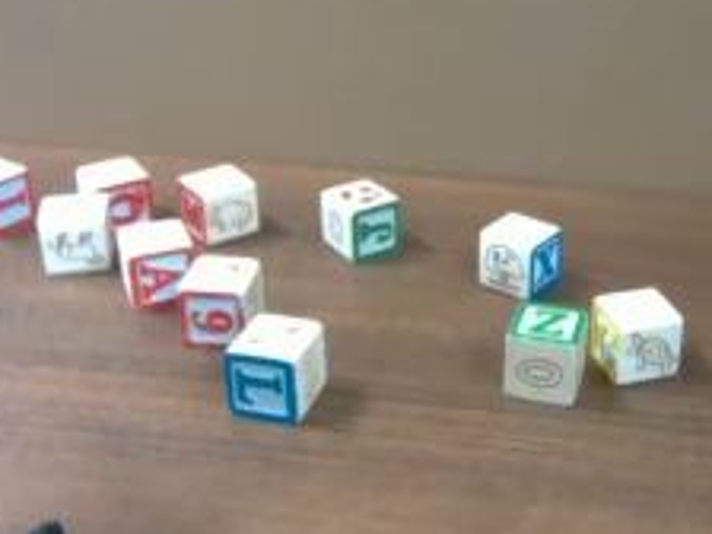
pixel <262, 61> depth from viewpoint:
644 millimeters
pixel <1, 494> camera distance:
407 millimeters
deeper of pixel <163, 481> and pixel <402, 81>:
pixel <402, 81>
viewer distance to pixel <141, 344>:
491 millimeters
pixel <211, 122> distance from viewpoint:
672 millimeters
